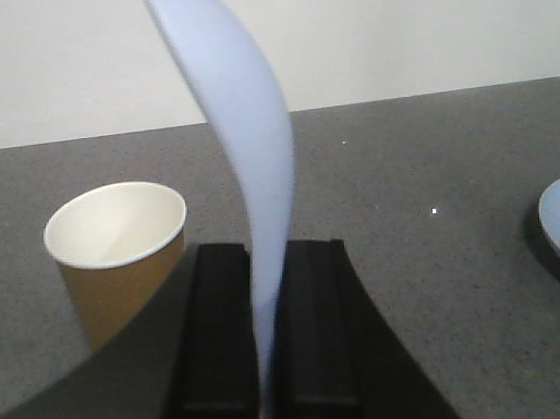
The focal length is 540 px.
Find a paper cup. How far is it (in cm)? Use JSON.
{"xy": [116, 243], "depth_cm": 39.5}
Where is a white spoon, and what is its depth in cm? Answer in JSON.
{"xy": [227, 73], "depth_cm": 9.1}
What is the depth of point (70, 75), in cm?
71.4
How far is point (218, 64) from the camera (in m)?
0.091
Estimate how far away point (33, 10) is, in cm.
67.0
